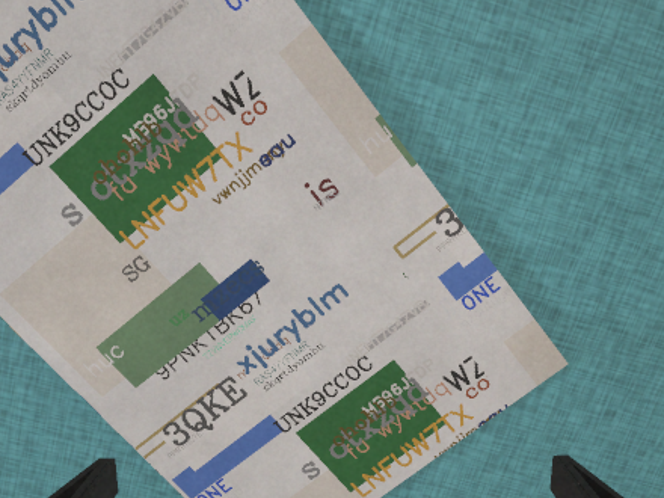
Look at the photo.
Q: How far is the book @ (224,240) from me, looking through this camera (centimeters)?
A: 18.9 centimeters
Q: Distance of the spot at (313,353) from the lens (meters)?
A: 0.199 meters
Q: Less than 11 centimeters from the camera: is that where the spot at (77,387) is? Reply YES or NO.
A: NO
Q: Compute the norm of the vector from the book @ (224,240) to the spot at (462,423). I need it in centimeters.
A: 12.9 centimeters
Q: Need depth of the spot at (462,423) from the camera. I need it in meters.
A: 0.206 meters
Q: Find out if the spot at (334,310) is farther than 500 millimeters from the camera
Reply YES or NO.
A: NO
